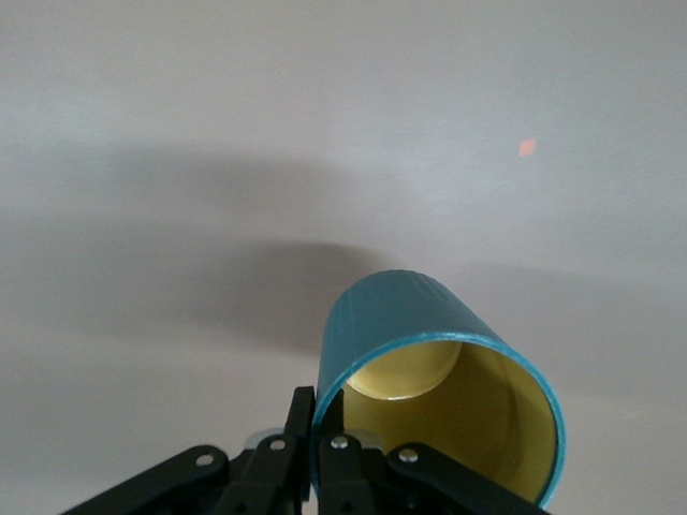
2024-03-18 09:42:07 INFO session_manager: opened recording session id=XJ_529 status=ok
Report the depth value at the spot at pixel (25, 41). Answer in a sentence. The range from the camera to the spot at pixel (25, 41) is 274 millimetres.
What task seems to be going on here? Grasping a cup by its rim
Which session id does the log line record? XJ_529
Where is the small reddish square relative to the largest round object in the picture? The reddish square is on the pale surface, above and to the right of the cup.
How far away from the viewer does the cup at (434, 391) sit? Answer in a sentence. The z-distance from the camera to the cup at (434, 391) is 214 millimetres.
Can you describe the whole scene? A black gripper with visible screws holds the rim of a cup that is blue outside and yellow inside. Behind it is a plain, pale grey surface with soft shadows and a small reddish square.
